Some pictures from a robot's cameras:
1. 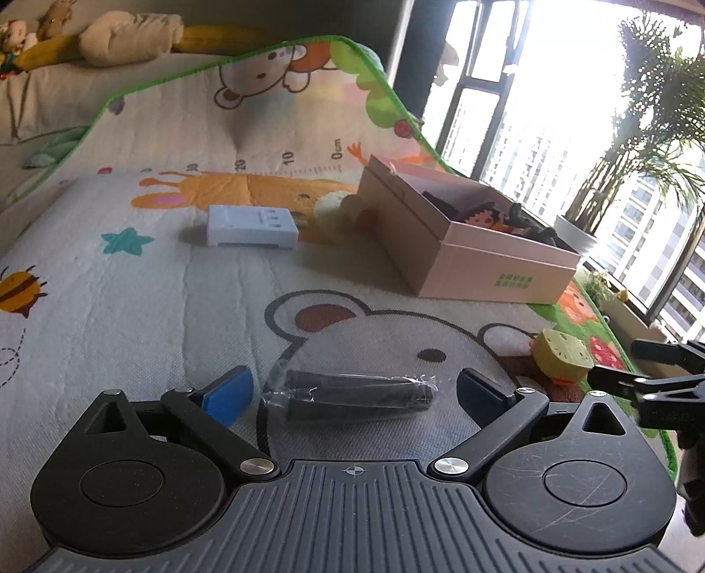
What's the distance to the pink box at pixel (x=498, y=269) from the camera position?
10.5 inches.
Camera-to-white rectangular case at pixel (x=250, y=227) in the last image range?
Its depth is about 10.0 inches.
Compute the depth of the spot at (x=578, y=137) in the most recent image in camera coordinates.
It's 72.7 inches away.
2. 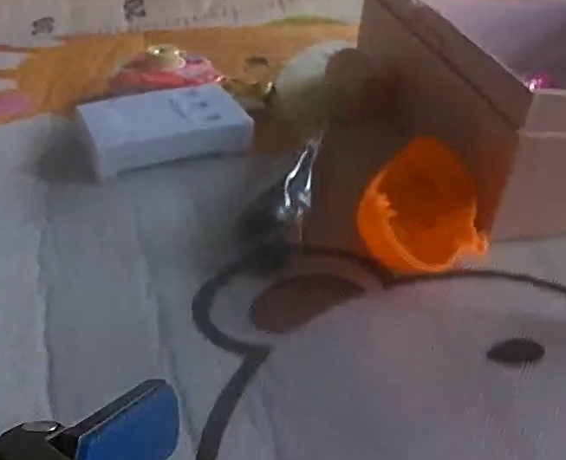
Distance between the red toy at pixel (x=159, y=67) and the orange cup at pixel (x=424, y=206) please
6.9 inches or so.
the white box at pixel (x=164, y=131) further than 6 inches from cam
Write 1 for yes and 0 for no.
1
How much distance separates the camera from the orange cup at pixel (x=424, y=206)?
Approximately 9.1 inches.
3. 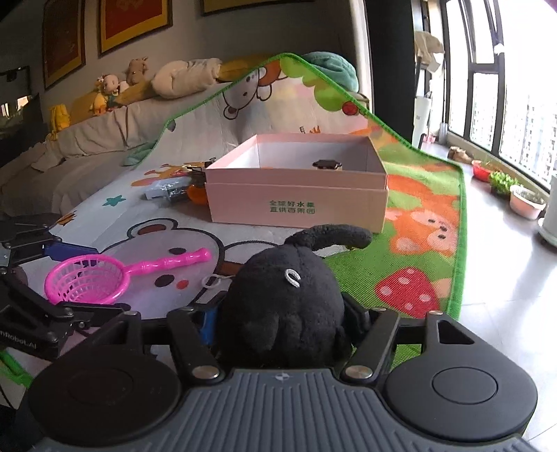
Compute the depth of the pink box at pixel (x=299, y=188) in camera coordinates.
I'd estimate 10.2 inches.
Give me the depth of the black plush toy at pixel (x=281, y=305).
I'd estimate 3.8 inches.
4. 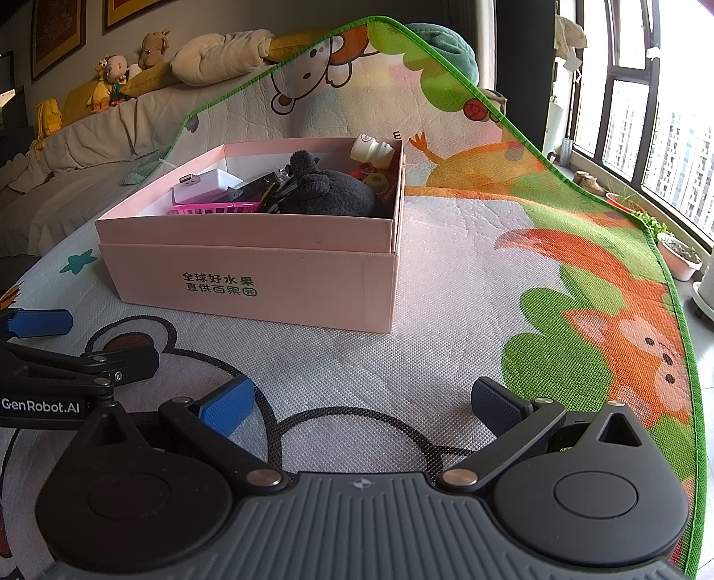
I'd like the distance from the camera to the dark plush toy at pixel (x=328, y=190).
The depth is 7.0 inches.
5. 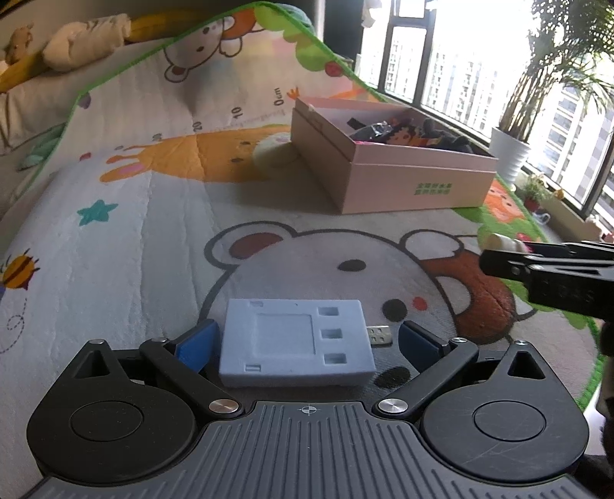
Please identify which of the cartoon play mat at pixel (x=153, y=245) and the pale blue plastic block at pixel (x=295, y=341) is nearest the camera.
The pale blue plastic block is closest.
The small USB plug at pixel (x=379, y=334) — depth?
Depth: 6.6 inches.
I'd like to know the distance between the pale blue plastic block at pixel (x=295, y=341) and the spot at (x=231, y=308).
Around 1.6 inches.
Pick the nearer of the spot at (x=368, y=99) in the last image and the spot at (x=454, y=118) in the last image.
I'd say the spot at (x=368, y=99) in the last image.
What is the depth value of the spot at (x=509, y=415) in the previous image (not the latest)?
The camera is 3.8 inches from the spot at (x=509, y=415) in the previous image (not the latest).
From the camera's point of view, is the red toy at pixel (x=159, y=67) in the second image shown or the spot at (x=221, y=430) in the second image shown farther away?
The red toy at pixel (x=159, y=67) in the second image shown is further.
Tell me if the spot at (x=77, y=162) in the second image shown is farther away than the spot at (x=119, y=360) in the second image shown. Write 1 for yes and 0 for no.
1
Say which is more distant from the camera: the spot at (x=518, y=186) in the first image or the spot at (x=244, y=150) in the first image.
The spot at (x=518, y=186) in the first image.
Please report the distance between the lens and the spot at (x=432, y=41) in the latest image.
Somewhere near 79.8 inches.
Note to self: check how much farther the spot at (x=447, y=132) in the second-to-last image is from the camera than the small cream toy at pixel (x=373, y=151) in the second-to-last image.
8.8 inches.
